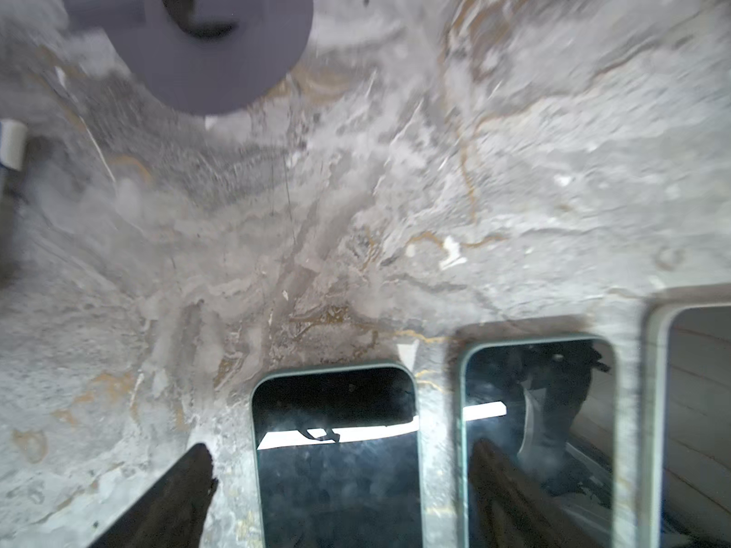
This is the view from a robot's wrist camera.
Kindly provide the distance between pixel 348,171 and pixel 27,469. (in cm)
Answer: 19 cm
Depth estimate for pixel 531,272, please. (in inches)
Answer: 6 in
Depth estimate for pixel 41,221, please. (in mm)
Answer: 118 mm
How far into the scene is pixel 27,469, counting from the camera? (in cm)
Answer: 12 cm
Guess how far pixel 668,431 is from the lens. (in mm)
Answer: 153 mm
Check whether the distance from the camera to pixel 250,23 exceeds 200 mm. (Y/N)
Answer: N
